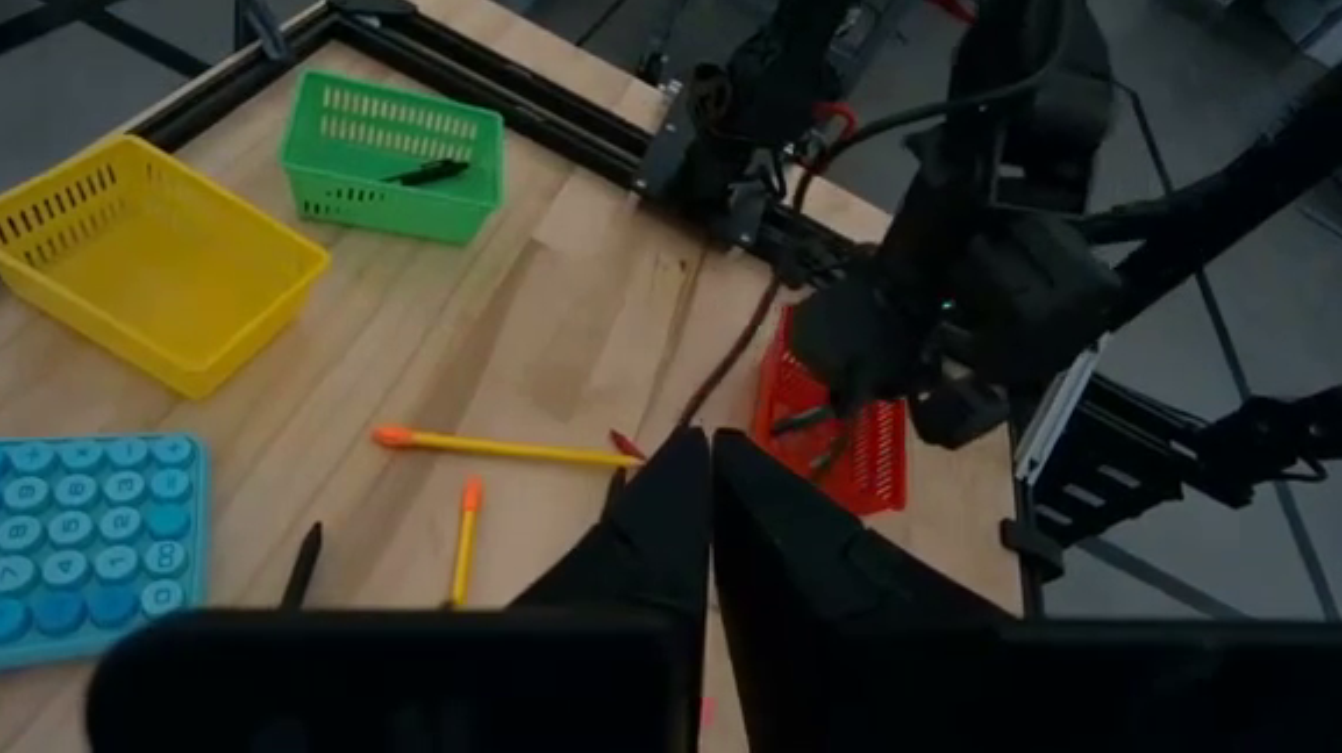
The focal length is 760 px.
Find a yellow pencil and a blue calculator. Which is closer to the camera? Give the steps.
Yellow pencil: at (398, 438), depth: about 46.4 cm
Blue calculator: at (52, 524), depth: about 34.8 cm
Compare the depths: 34.8 < 46.4
Closer: blue calculator
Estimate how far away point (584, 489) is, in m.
0.502
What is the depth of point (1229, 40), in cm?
537.8
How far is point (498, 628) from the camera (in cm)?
3.6
